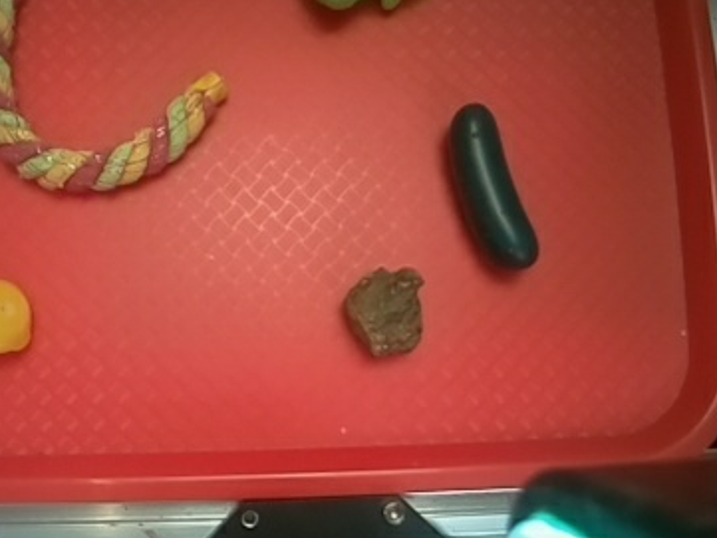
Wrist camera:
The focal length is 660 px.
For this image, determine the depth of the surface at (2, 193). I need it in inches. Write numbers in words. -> ten inches
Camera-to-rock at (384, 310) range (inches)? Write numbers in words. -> ten inches
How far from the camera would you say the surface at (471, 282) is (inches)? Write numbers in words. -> eleven inches
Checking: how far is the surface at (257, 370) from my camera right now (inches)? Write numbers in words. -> ten inches
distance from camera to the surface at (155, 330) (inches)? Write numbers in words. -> ten inches
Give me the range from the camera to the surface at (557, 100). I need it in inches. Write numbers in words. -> twelve inches
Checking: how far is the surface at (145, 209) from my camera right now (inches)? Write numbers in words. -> ten inches
